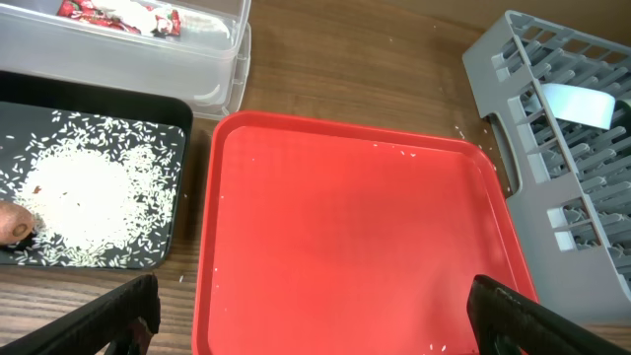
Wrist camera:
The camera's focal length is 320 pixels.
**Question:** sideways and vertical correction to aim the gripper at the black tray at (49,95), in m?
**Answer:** Left 0.277 m, up 0.005 m

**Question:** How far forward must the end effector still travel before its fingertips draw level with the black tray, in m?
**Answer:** 0.262 m

